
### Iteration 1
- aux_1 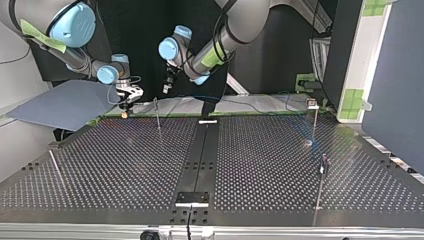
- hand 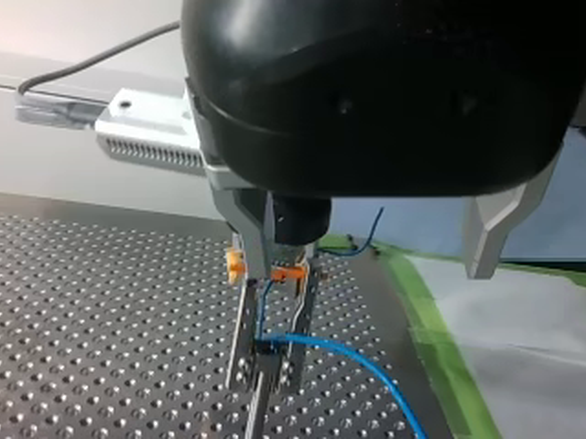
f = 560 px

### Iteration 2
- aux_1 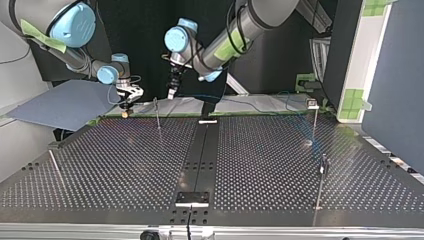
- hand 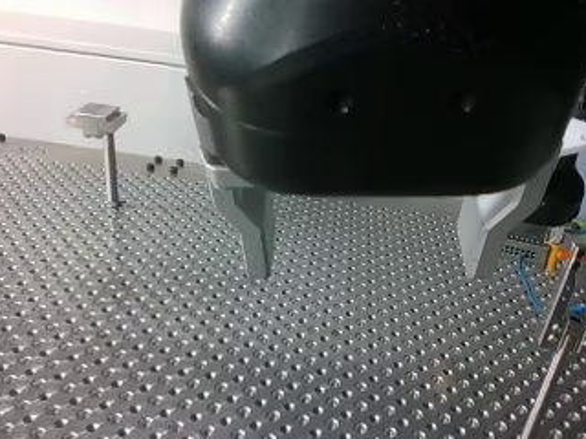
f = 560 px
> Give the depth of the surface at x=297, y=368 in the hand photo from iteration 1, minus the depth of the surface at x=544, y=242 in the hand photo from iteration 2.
-8 in
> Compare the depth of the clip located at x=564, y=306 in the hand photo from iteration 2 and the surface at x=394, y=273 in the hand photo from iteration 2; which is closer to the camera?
the clip located at x=564, y=306 in the hand photo from iteration 2
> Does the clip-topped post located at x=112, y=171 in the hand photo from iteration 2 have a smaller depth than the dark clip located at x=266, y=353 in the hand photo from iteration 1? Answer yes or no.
no
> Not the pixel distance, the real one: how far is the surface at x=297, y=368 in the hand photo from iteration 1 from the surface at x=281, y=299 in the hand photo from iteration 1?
around 12 in
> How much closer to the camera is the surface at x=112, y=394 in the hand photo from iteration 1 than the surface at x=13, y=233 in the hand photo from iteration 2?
7 in
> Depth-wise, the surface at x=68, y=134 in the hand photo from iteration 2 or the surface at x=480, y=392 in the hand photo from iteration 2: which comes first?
the surface at x=480, y=392 in the hand photo from iteration 2
